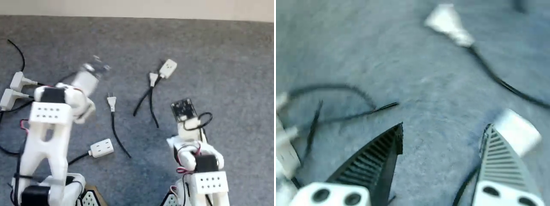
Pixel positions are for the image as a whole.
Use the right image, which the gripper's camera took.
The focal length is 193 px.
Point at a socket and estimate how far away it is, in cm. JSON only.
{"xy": [517, 130], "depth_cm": 19.7}
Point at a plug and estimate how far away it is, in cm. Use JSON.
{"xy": [447, 21], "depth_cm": 20.9}
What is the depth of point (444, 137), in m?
0.215
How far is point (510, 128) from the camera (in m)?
0.198
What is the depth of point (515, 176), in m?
0.083
